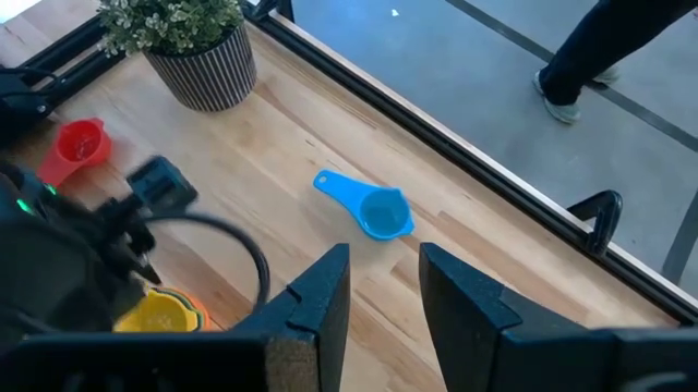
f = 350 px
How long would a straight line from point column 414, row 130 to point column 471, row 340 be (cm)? 47.0 centimetres
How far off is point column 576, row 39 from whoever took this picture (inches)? 52.0 inches
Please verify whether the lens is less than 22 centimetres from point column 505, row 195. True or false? False
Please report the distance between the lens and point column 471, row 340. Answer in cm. 7.0 centimetres
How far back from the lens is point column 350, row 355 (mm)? 414 millimetres
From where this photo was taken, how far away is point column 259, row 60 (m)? 0.556 metres
